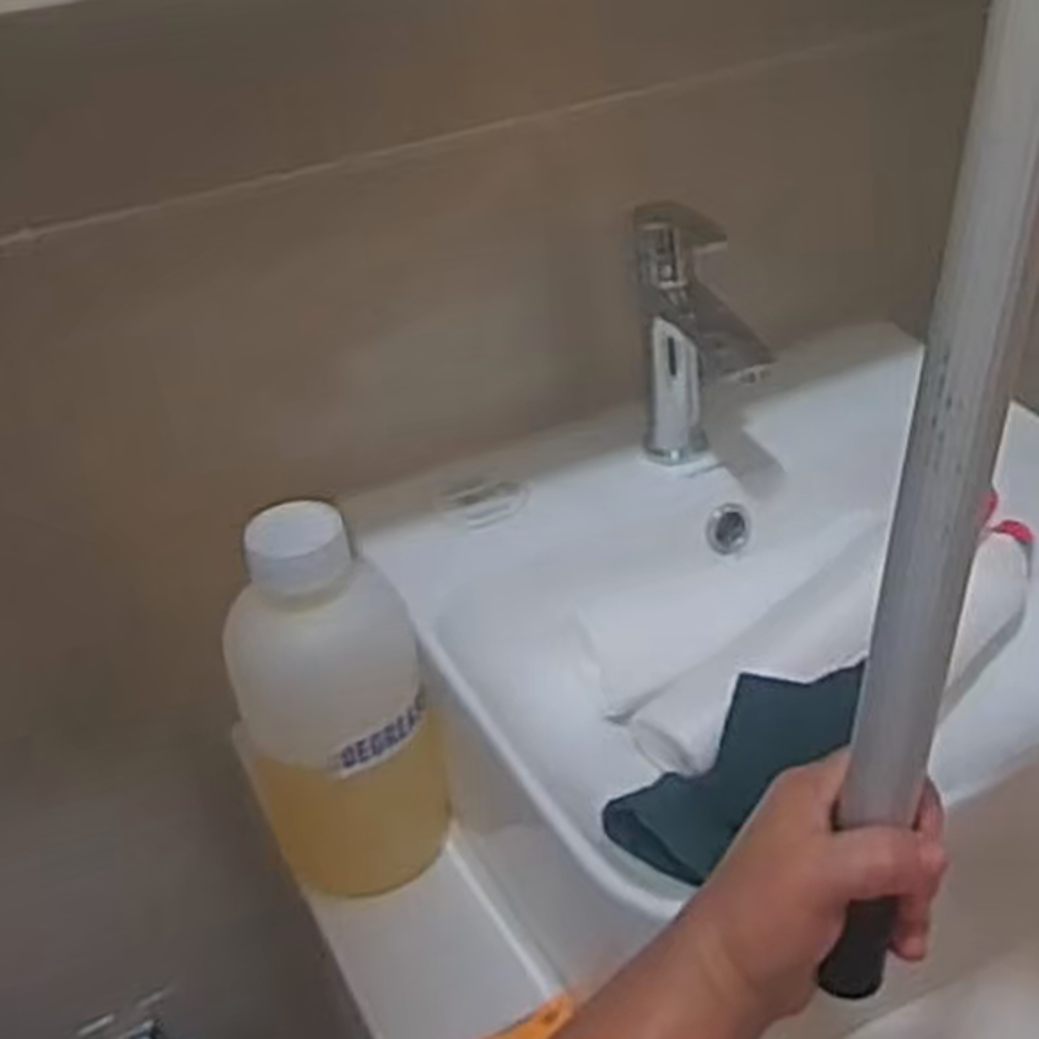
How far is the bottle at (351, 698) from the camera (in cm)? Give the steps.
Opposite edges: (282, 501), (375, 895)
True size ≈ 21.0 cm
Size in the image = √((375 − 282)² + (895 − 501)²) = 405 px
Focal length ≈ 1360 px
Depth = focal length × true size / size in the image = 1360 × 21.0 / 405 = 70.5 cm
